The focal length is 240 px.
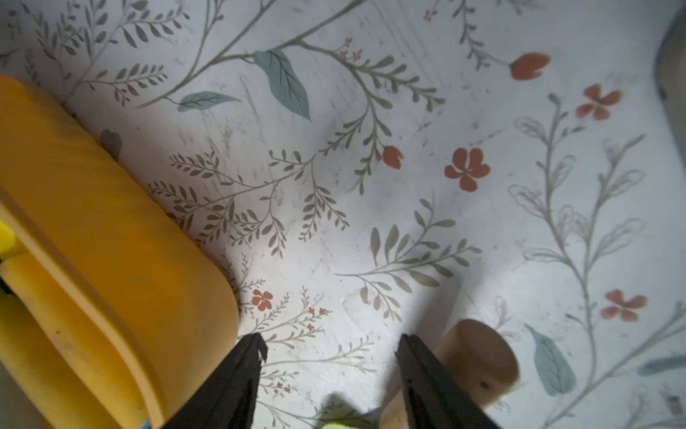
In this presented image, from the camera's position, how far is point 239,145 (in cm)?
13.3

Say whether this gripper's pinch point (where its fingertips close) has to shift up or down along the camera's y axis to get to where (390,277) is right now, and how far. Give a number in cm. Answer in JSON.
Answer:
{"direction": "up", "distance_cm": 1.8}

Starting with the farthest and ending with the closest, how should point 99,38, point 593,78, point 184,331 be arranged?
point 99,38
point 184,331
point 593,78

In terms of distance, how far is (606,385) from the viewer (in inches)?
4.18

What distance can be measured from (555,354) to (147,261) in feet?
0.64

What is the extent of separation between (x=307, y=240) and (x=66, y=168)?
126 mm

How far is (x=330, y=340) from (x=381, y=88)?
0.422ft

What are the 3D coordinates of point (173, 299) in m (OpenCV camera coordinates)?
(-0.074, 0.039, 0.113)

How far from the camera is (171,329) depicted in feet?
0.34

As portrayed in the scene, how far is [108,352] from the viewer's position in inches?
4.77

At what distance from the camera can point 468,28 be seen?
0.10m

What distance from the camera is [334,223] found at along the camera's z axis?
0.416 ft

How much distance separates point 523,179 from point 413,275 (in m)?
0.06

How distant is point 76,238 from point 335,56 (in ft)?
0.44

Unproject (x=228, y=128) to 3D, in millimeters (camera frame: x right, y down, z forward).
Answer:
(-57, -42, 133)

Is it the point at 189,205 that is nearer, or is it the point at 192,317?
the point at 192,317

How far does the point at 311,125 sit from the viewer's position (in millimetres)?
120

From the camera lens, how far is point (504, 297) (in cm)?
11.1

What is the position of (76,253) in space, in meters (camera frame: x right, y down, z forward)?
(-0.103, 0.016, 0.097)

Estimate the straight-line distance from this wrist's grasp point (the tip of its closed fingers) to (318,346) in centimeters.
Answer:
5.6

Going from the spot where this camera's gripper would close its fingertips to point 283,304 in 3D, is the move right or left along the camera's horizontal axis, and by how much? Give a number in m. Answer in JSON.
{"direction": "left", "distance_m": 0.030}

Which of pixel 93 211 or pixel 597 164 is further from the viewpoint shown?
pixel 93 211

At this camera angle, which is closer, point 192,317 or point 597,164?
point 597,164

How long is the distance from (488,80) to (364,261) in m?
0.09

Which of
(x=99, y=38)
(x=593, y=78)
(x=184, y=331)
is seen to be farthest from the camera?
(x=99, y=38)

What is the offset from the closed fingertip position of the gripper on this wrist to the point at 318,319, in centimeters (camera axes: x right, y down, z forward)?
(-0.9, 0.9, 4.6)

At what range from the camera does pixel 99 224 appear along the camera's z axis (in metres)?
0.11
